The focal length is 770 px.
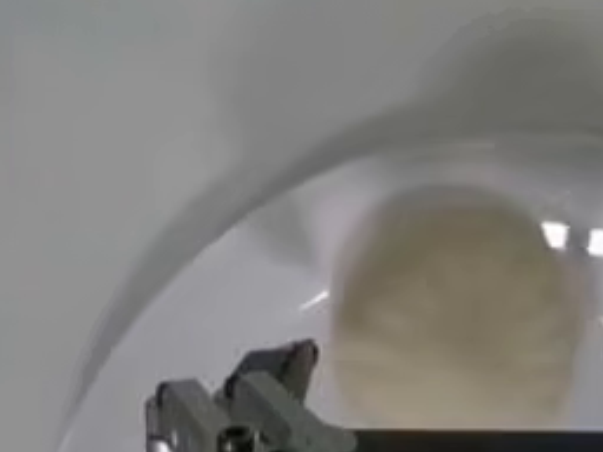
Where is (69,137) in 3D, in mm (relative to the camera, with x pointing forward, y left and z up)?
(302, 84, 33)

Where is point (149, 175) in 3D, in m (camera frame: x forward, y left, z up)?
(0.295, 0.054, 0.019)

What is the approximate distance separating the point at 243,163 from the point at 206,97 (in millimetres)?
29

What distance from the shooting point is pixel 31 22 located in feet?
1.002

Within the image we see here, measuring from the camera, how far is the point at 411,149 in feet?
0.851

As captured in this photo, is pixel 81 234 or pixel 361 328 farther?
pixel 81 234

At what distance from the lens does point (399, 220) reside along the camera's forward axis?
0.865 feet

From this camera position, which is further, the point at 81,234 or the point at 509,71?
the point at 81,234

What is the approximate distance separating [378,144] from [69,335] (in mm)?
132

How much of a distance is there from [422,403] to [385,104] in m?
0.108

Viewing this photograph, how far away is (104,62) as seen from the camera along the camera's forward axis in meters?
0.300

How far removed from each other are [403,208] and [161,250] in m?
0.091

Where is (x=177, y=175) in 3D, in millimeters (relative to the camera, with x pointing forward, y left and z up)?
(293, 44, 19)

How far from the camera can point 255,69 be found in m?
0.289

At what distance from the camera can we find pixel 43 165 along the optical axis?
0.303m

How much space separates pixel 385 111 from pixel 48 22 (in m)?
0.132

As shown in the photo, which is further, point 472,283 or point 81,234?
point 81,234

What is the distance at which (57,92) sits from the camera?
30.3 cm

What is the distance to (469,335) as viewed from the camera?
26.7cm

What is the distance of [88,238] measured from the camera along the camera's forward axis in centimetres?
29.9

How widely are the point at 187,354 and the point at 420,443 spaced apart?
130 mm
